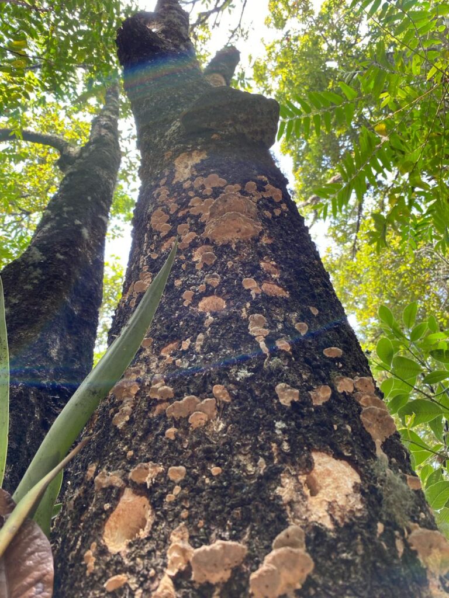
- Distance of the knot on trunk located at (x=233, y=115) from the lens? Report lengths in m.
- 1.54 m
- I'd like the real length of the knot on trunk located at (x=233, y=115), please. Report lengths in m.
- 0.27 m
